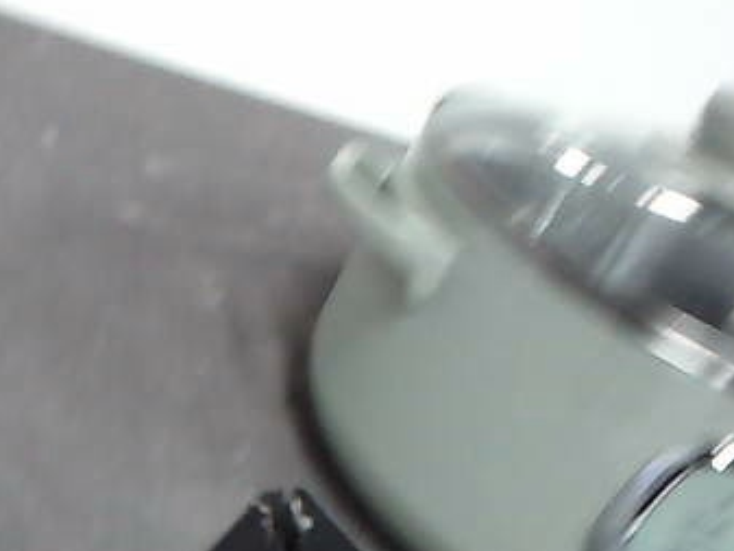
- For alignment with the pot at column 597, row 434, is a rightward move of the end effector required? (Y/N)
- Y
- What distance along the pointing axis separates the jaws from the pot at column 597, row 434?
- 17.9 centimeters
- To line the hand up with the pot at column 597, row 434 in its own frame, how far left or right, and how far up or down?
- right by 10.4 centimeters, then down by 7.7 centimeters
